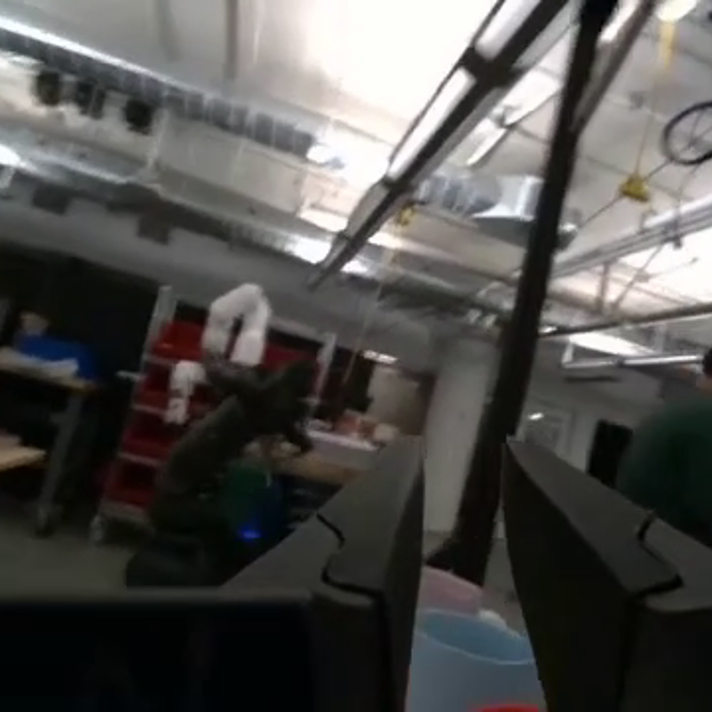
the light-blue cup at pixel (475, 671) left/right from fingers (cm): 2.0 right
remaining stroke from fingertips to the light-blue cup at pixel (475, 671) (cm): 15.7
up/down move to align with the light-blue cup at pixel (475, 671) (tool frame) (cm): 20.6 down
